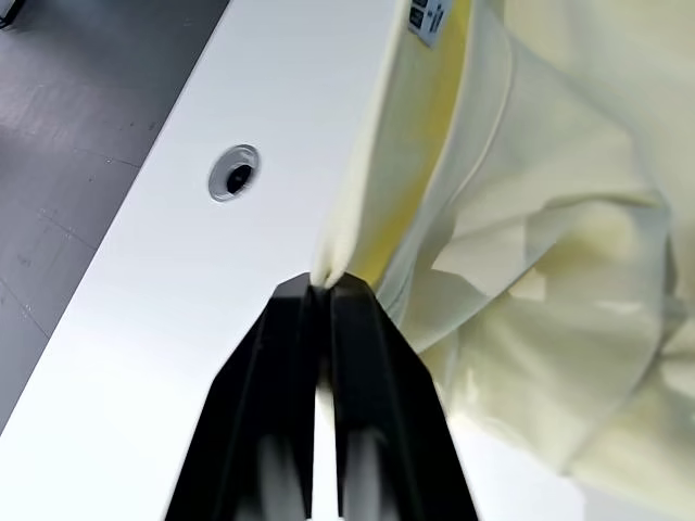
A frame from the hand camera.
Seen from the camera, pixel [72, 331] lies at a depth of 34.3 centimetres.
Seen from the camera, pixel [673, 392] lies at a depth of 13.1 centimetres.
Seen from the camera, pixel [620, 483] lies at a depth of 12.9 centimetres.
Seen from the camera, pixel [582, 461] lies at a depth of 13.4 centimetres.
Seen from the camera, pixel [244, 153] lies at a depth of 32.1 centimetres.
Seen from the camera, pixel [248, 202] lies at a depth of 29.5 centimetres.
